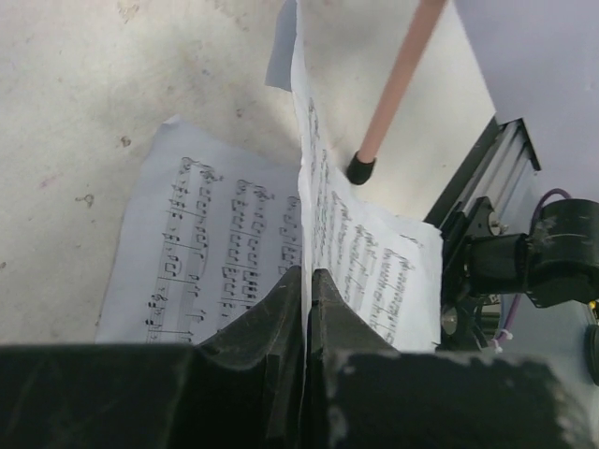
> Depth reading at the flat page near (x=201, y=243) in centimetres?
23.2cm
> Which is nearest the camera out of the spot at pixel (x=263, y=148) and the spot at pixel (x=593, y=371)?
the spot at pixel (x=263, y=148)
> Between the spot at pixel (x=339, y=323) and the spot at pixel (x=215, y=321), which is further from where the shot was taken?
the spot at pixel (x=215, y=321)
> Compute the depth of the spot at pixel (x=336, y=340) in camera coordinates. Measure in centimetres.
8.0cm
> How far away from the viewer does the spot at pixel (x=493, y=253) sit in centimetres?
39.2cm
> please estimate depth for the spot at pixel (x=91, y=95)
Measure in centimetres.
21.0cm
